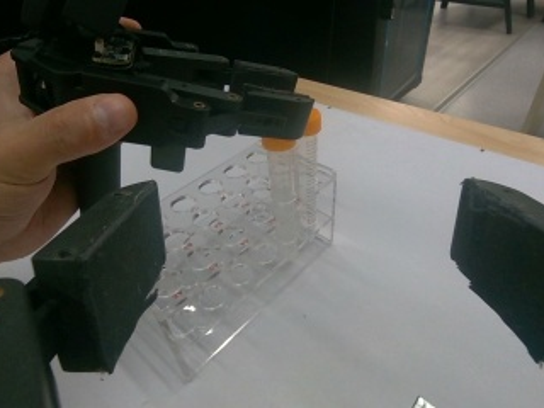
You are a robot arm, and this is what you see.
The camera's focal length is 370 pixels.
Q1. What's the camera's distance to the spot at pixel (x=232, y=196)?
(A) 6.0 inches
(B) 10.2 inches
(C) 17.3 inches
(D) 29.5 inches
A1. (B)

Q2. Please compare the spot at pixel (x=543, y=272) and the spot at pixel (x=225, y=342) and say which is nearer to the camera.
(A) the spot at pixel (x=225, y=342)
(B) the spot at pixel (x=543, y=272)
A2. (B)

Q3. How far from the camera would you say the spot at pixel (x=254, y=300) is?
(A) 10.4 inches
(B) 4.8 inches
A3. (A)

